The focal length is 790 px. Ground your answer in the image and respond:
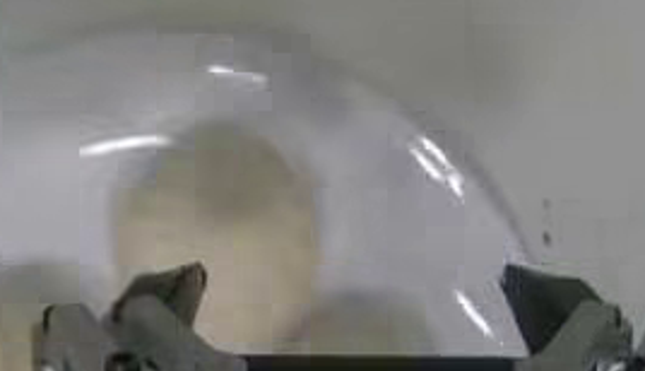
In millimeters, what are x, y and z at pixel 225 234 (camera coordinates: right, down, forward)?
(-41, 20, 334)

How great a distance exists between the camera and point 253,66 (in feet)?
1.089

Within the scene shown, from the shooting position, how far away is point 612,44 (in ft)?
1.316

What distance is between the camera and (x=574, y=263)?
377mm

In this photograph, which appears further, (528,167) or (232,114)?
(528,167)

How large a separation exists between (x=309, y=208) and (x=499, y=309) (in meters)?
0.096

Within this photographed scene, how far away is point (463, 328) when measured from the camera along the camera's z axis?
0.354 m

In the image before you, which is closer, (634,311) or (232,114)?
(232,114)

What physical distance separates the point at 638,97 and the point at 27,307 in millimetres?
304

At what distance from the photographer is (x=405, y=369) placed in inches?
6.53

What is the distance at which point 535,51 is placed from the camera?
389 mm

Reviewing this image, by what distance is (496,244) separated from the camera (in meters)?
0.359

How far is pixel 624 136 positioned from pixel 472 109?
0.272 feet

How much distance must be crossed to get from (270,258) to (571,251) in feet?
0.475

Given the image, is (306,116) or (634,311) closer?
(306,116)

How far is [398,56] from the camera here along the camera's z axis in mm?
369

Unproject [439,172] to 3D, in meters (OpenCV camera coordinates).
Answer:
(0.053, -0.007, 0.358)

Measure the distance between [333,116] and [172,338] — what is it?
0.627 feet

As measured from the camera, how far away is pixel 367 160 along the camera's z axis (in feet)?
1.146

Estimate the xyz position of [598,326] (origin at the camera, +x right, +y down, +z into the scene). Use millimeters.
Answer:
(60, 30, 177)

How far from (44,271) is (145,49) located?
0.317 feet
